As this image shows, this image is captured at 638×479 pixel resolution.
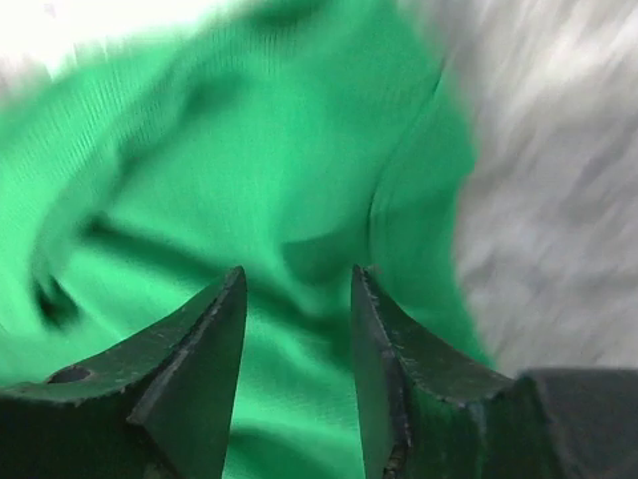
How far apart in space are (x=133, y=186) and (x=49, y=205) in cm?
2.9

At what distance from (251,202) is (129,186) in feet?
0.140

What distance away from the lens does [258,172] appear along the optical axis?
0.520 ft

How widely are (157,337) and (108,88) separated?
3.69 inches

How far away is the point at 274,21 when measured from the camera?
14.0 centimetres

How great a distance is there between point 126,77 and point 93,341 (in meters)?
0.103

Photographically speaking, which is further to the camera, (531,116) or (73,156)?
(73,156)

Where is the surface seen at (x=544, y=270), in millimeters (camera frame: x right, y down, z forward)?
(60, 8, 139)

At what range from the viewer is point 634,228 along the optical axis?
0.419 feet

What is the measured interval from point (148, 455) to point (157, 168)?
0.114 meters

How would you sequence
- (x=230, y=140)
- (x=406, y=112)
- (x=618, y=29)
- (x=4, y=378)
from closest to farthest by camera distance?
(x=618, y=29) → (x=406, y=112) → (x=230, y=140) → (x=4, y=378)

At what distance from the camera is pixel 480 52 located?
0.413 feet

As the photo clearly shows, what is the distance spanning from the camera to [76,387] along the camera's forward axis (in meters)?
0.068

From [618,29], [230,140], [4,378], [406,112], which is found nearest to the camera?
[618,29]

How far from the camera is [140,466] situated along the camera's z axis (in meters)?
0.066

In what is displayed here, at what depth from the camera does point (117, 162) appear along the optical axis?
0.541ft

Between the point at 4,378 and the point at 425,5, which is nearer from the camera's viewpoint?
the point at 425,5

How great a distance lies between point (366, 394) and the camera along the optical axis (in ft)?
0.349

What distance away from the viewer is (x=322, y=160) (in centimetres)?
14.9

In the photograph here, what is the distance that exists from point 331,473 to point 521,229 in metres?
0.107

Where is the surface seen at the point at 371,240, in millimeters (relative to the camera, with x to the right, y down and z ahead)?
(15, 0, 152)

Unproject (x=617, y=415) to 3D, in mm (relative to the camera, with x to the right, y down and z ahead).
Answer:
(18, 11, 32)
